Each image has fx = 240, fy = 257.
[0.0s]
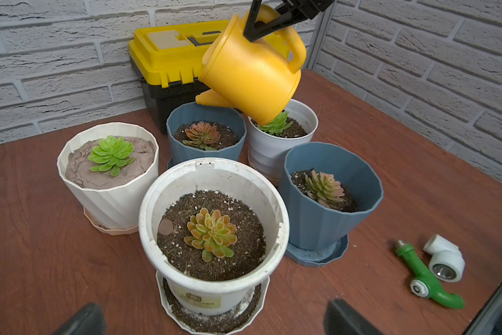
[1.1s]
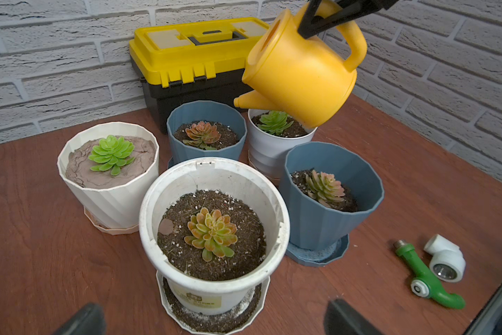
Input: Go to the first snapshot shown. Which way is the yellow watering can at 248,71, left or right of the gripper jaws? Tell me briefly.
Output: I'd say right.
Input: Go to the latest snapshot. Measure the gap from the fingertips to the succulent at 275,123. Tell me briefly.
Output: 0.398 meters in a straight line.
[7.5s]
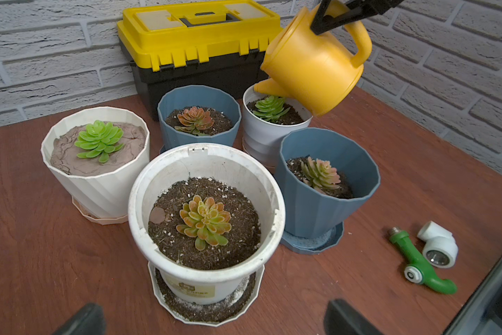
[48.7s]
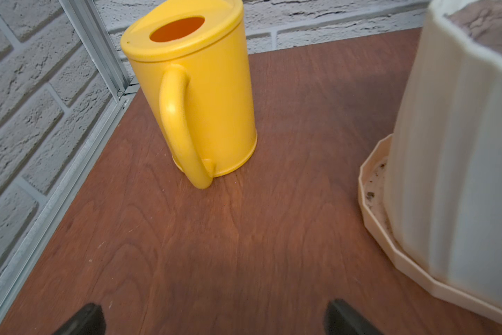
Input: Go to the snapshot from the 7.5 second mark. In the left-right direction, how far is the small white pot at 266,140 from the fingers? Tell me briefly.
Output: Roughly 0.091 meters right.
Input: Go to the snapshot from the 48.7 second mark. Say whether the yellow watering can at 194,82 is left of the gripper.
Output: Yes.
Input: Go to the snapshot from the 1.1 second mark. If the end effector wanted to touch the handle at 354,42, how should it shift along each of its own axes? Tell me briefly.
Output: Should be 0.158 meters right, 0.094 meters up and 0.242 meters forward.
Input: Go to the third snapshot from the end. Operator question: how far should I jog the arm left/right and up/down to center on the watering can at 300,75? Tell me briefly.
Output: It needs 0.100 meters right and 0.062 meters up.
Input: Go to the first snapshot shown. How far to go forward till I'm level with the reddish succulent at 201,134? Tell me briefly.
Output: 0.334 meters forward.
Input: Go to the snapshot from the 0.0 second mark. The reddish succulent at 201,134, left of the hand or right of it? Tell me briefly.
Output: Hmm, left.
